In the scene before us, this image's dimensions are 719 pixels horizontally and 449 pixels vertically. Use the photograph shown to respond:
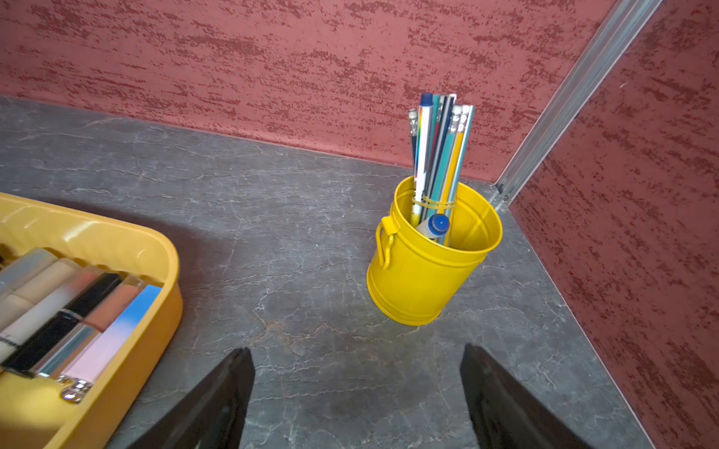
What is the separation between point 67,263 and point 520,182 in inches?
25.63

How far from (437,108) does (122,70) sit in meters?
0.499

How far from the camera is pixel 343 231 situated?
0.336 meters

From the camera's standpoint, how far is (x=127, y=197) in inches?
11.96

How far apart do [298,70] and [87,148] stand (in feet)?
1.022

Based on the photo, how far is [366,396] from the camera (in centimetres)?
21.4

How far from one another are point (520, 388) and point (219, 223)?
1.041ft

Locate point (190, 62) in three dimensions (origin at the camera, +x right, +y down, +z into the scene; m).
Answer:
(-0.255, -0.228, 0.392)

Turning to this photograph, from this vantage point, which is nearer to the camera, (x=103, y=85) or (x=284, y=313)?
(x=284, y=313)

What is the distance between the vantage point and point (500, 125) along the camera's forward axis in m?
0.461

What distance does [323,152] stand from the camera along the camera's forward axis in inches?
19.43

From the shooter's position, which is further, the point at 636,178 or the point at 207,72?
the point at 207,72

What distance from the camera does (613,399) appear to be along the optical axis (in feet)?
0.826

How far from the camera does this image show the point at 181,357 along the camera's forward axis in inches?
8.09

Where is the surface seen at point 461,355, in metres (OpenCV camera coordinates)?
(0.107, 0.127, 0.253)

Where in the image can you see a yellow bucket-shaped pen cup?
(424, 271)

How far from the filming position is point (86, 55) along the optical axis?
38.5 centimetres
